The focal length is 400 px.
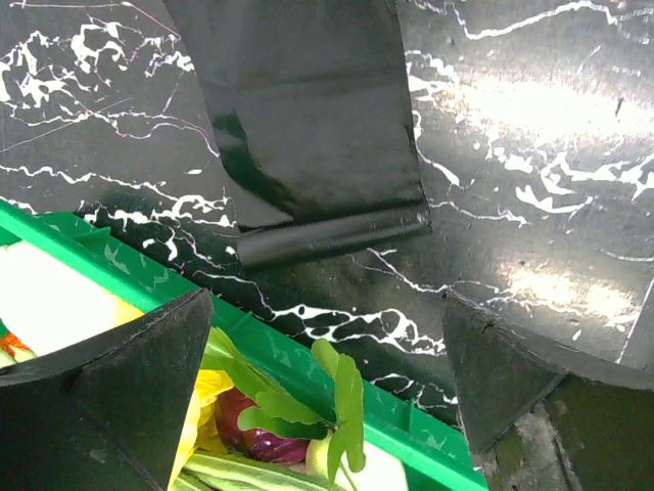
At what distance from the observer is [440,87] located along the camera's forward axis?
0.23 metres

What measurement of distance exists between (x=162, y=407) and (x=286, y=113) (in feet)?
0.64

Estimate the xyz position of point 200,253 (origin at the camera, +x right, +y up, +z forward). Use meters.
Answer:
(-0.093, -0.003, 0.291)

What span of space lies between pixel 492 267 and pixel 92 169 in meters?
0.29

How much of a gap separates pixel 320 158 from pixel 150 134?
12.4 cm

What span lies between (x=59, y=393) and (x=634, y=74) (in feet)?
0.89

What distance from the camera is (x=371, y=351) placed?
276 mm

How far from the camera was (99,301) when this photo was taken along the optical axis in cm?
24.3

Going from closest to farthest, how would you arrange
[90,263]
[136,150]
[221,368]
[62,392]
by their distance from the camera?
1. [62,392]
2. [221,368]
3. [90,263]
4. [136,150]

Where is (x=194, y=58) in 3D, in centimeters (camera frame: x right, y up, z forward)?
(-8.7, 12.4, 25.7)

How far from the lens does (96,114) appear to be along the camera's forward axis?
28.5 centimetres

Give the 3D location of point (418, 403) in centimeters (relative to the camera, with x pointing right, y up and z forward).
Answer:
(6.3, -10.8, 27.7)

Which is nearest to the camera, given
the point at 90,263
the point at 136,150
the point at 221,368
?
the point at 221,368

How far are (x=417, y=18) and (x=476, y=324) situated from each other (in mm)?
185

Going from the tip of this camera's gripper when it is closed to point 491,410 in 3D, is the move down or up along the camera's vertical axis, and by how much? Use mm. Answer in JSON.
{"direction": "down", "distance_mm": 23}

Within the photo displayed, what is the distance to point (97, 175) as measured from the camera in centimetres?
29.7

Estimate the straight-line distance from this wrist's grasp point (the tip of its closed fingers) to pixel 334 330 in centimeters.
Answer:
13.5

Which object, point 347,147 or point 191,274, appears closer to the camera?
point 347,147

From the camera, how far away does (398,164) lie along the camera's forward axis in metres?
0.24

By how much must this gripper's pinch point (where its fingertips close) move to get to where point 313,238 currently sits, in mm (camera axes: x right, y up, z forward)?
(-8, 26, 116)

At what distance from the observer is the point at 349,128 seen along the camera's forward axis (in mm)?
244

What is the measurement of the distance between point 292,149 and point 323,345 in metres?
0.13

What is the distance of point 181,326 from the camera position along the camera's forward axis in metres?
0.12

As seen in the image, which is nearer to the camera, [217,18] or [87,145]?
[217,18]

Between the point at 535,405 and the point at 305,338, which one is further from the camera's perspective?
the point at 305,338

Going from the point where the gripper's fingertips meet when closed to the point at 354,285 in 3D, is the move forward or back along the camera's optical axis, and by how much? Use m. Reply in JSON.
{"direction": "forward", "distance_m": 0.118}

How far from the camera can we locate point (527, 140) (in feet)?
0.73
